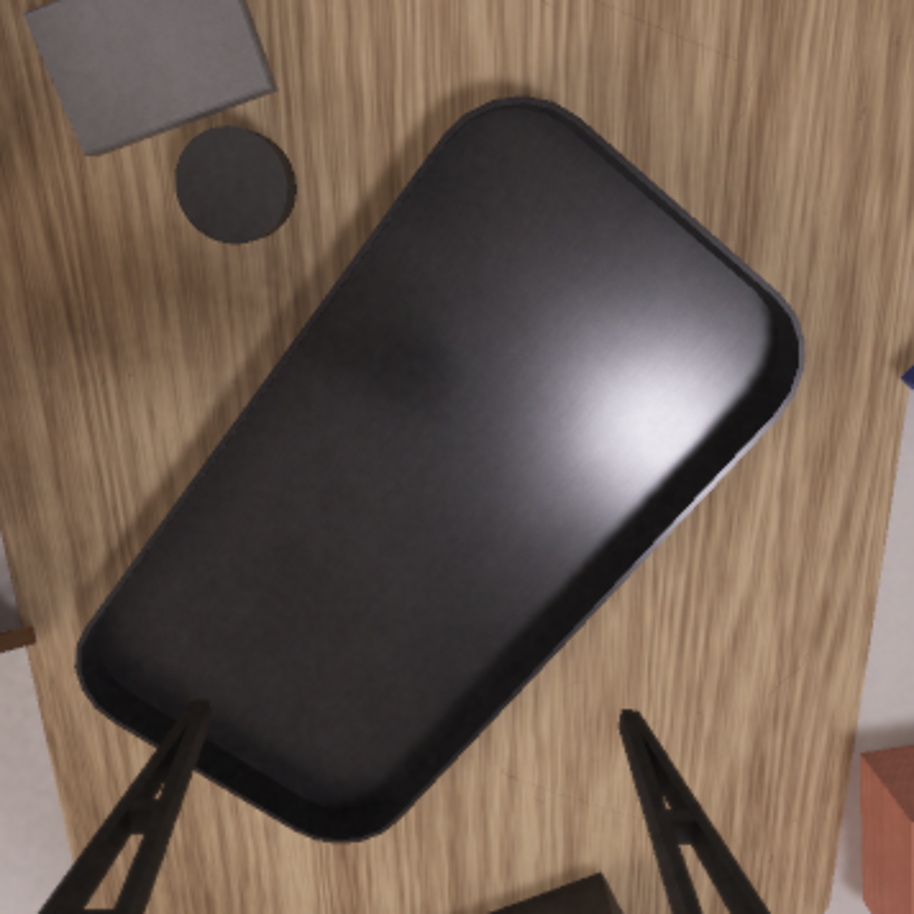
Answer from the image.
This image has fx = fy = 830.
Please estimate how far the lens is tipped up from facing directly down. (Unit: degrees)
18
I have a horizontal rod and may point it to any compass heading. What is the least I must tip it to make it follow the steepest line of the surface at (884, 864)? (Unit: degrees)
90
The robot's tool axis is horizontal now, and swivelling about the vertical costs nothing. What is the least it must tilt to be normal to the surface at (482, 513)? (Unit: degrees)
90
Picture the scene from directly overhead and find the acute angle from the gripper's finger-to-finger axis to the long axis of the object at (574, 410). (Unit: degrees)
54
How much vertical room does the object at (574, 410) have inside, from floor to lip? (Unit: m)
0.017
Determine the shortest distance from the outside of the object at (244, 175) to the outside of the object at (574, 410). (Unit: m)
0.024
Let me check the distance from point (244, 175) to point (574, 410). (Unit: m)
0.132
